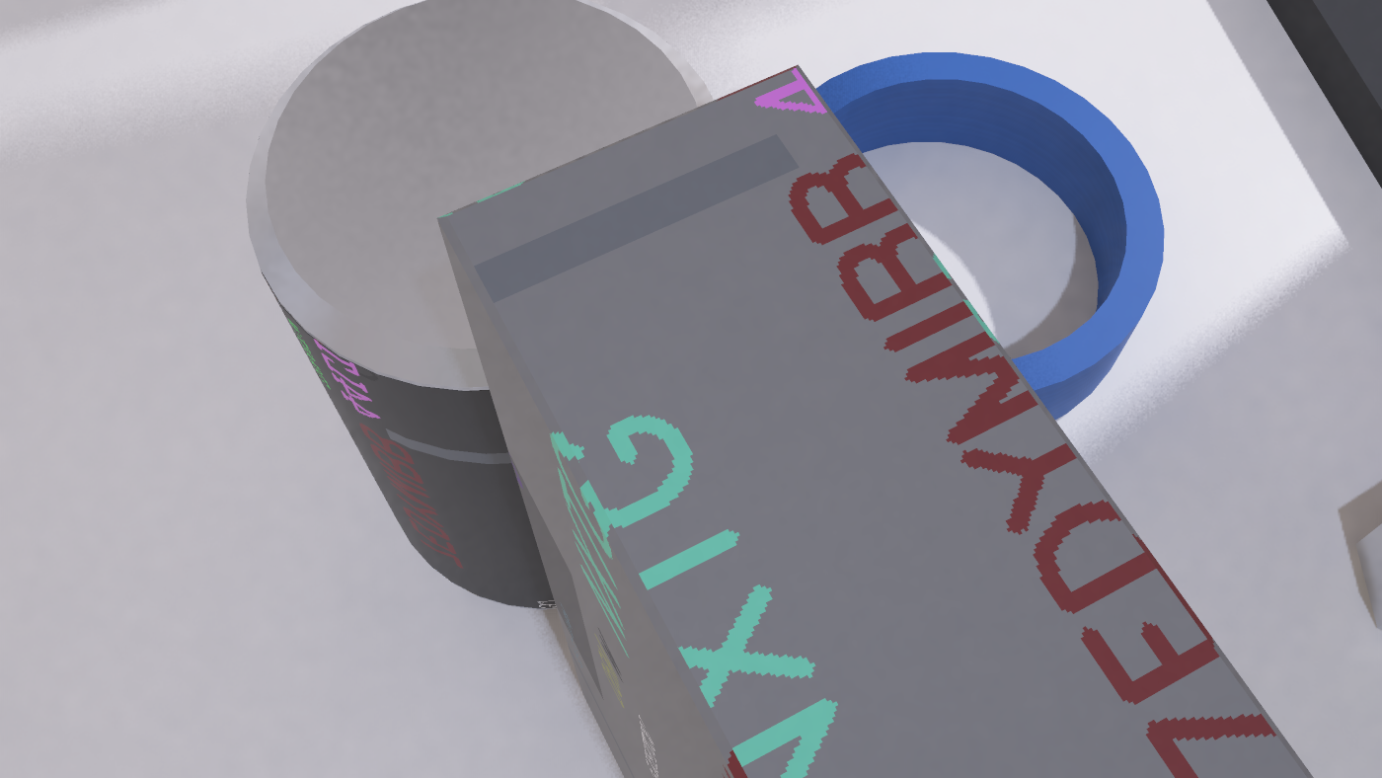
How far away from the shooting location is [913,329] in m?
0.115

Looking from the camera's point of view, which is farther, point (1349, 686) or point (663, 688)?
point (1349, 686)

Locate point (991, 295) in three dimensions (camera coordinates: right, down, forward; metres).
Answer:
(0.071, -0.022, 0.318)

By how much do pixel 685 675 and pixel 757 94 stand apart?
0.056 metres

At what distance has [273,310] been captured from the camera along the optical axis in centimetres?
31.7

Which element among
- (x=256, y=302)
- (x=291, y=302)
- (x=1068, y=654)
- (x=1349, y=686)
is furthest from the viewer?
(x=256, y=302)

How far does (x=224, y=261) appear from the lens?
1.061ft

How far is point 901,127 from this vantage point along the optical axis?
332 mm

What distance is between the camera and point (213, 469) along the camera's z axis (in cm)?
29.9

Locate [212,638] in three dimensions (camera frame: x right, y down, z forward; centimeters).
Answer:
(-10.0, 5.2, 28.1)

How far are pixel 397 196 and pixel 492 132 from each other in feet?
0.058

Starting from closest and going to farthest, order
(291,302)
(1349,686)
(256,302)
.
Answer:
(291,302) < (1349,686) < (256,302)

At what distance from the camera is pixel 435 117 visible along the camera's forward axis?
205 mm

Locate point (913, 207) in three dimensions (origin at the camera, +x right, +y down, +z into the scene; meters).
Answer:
(0.055, -0.044, 0.329)

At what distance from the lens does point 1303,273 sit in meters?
0.320

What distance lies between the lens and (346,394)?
0.681ft

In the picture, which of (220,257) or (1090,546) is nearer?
(1090,546)

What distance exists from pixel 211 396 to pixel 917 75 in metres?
0.180

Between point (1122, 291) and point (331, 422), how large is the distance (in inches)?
6.99

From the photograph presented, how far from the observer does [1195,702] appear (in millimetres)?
100

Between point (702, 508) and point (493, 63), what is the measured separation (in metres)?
0.123

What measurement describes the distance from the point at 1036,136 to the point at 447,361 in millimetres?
187

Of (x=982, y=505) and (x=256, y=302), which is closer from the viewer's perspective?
(x=982, y=505)
